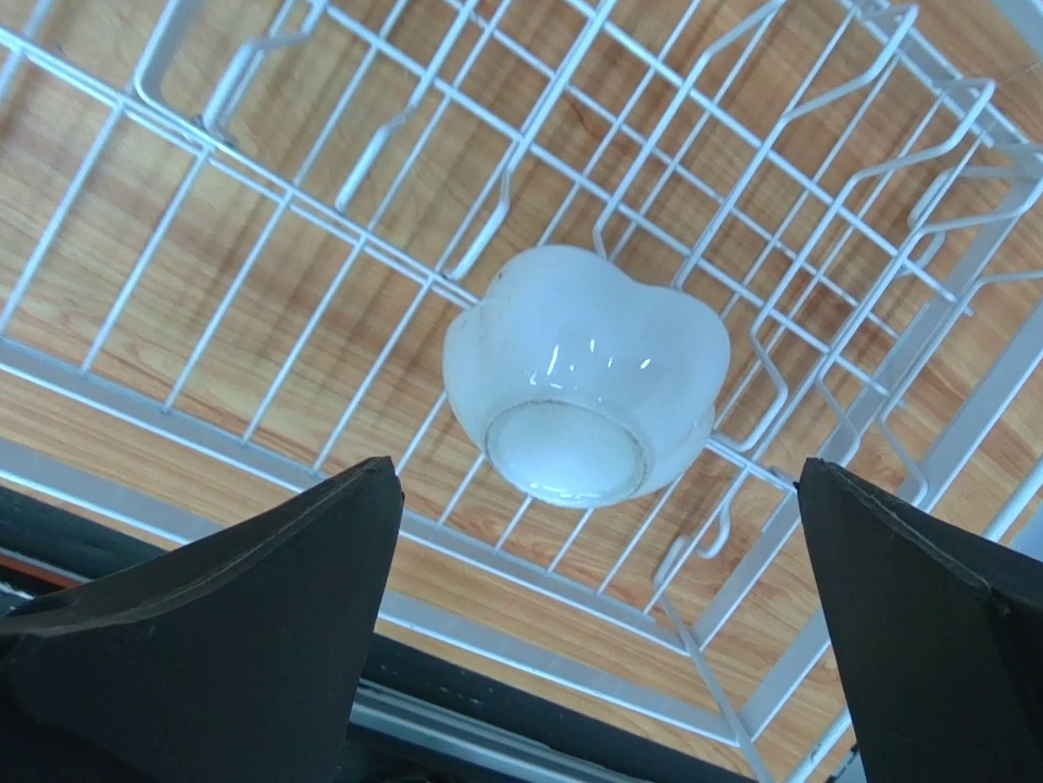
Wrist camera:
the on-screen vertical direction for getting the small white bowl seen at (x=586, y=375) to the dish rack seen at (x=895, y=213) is up
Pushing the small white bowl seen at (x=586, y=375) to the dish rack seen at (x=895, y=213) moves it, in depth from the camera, farther
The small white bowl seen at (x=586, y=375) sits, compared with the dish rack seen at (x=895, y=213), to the left in the photo.
